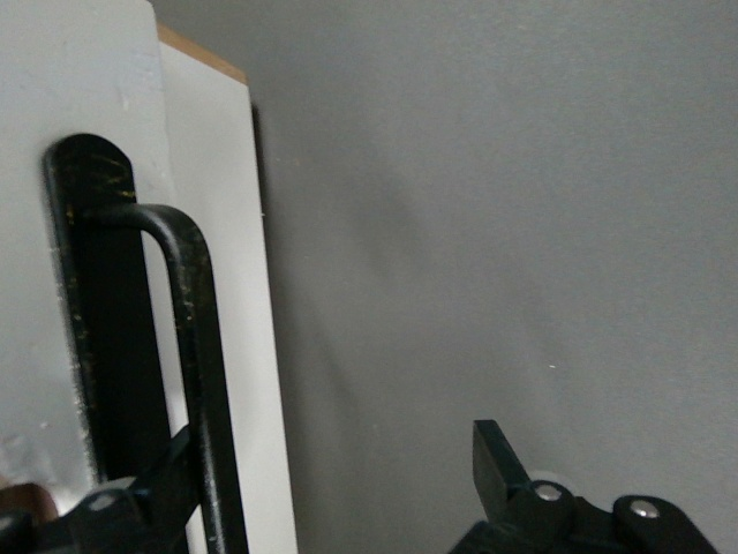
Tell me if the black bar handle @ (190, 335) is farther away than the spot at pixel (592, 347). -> no
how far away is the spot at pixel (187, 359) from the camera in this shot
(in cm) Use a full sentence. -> Relative to the camera, the spot at pixel (187, 359) sits at a depth of 11.7 centimeters.
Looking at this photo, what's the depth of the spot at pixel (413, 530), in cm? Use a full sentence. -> Seen from the camera, the spot at pixel (413, 530) lies at a depth of 29.7 centimeters.
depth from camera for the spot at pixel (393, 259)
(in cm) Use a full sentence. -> Along the camera's viewing axis, the spot at pixel (393, 259) is 27.4 centimeters out.
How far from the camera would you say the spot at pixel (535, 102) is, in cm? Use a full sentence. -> The z-distance from the camera to the spot at pixel (535, 102) is 24.1 centimeters.
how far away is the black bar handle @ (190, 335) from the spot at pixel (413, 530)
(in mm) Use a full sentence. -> As the crow flies, the spot at pixel (413, 530) to the black bar handle @ (190, 335) is 249 millimeters.
